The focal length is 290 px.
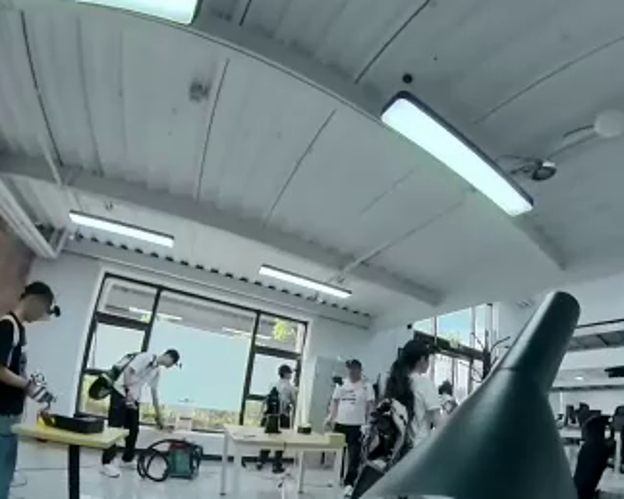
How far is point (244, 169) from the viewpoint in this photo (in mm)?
2393

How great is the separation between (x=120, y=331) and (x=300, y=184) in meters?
3.222

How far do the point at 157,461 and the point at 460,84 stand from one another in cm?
431.0

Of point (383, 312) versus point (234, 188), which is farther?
point (383, 312)

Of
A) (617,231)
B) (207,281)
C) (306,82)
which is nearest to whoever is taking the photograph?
(306,82)

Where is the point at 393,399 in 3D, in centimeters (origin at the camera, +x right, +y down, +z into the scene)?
(40.9, 77.9, 134.7)

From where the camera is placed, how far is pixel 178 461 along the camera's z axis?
2.474 meters

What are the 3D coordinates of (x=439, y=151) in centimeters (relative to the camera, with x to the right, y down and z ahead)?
(61.0, -52.3, 142.2)

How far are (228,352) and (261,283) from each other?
1.117 m

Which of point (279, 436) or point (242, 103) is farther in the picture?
point (279, 436)

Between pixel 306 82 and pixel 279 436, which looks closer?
pixel 306 82

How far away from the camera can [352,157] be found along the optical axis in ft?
6.811

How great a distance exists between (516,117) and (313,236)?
2.085 m

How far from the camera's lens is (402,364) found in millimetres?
1518

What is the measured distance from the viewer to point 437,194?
216.2 cm

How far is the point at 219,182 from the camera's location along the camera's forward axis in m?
2.584

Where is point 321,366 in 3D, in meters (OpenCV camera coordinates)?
(0.091, 1.643, 3.955)

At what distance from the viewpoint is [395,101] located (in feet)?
4.217

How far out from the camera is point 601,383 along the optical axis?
120.9 cm

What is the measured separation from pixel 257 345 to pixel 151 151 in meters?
2.961

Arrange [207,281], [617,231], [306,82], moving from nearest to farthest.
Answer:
[306,82] → [617,231] → [207,281]

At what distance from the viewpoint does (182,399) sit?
362.2cm

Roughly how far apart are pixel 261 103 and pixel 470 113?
119.7 cm
